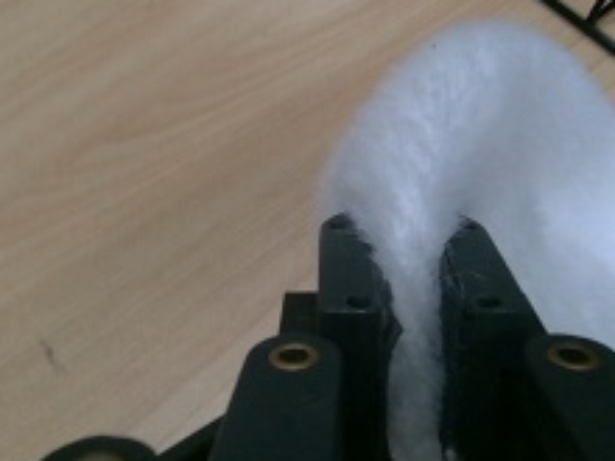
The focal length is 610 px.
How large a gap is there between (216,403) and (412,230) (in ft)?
0.400

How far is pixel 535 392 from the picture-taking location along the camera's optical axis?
0.220ft

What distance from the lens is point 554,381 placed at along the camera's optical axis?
6.6 cm

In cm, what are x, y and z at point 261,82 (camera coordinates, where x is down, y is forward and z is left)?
(-6.2, 25.4, 1.9)

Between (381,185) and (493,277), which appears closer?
(493,277)

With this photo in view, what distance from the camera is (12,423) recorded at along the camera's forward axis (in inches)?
8.08

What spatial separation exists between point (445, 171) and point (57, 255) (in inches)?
6.41

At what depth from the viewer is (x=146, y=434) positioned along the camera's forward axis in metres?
0.200

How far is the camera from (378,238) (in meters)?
0.107

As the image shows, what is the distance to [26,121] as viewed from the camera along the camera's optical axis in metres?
0.256

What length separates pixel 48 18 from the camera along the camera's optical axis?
0.279 metres

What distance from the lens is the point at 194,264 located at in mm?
223

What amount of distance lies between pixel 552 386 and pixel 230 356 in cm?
15.5

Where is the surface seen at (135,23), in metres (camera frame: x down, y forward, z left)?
(-0.093, 0.274, 0.077)

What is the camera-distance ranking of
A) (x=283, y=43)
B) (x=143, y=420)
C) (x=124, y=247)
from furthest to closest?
(x=283, y=43) → (x=124, y=247) → (x=143, y=420)

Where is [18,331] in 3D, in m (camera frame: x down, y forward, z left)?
(0.036, 0.218, 0.102)

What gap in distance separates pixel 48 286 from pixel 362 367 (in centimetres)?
17.6

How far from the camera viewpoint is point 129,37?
271 millimetres

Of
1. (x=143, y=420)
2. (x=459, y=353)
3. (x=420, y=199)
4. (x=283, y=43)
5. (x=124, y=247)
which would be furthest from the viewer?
(x=283, y=43)

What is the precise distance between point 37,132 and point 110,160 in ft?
0.118

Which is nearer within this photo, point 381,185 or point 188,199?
point 381,185

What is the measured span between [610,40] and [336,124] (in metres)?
0.121

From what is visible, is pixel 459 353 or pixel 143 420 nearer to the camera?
pixel 459 353
